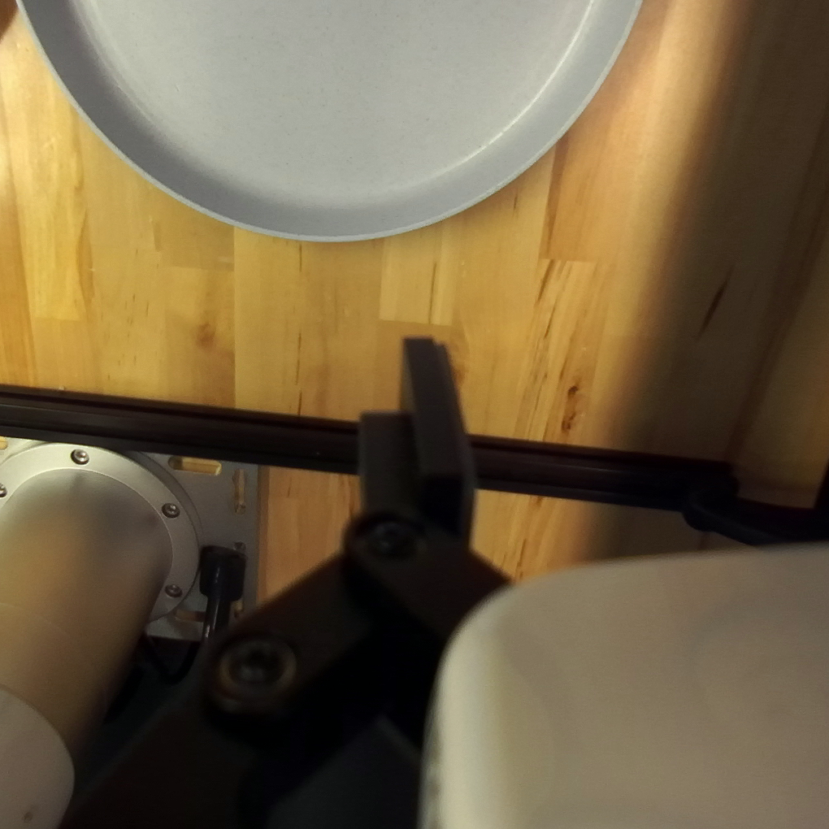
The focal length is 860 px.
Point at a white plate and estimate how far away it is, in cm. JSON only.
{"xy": [326, 89], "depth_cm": 36.6}
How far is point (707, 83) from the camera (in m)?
0.352
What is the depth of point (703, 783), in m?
0.061
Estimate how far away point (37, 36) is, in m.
0.349
